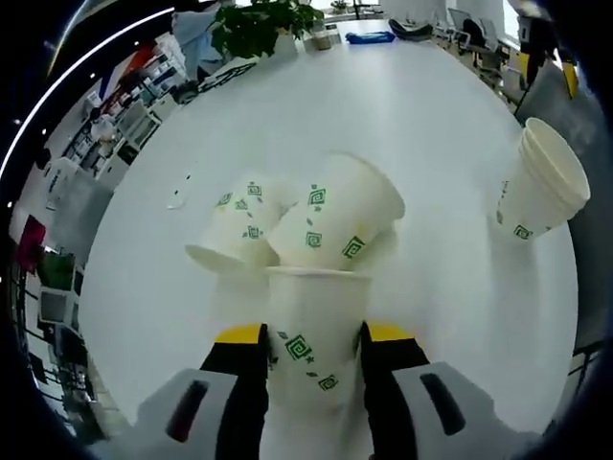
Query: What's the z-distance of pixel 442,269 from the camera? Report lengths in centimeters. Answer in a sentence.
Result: The camera is 14.1 centimetres from pixel 442,269.
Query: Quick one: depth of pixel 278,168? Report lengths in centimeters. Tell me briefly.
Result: About 24.3 centimetres.
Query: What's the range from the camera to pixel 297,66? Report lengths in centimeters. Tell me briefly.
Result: Somewhere near 44.0 centimetres.
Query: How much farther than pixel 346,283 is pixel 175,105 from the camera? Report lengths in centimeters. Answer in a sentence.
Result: My estimate is 188.4 centimetres.
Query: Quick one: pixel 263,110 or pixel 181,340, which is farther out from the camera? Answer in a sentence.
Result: Pixel 263,110 is further.
